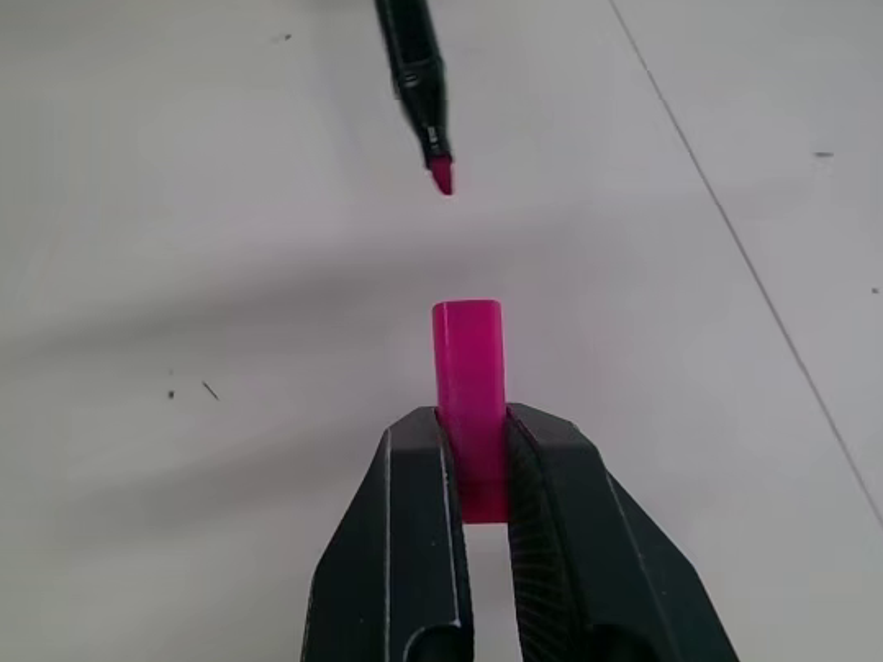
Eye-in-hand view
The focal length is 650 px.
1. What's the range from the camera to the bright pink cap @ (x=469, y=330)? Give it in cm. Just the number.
9.4
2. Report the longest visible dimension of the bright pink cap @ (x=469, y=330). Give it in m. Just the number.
0.032
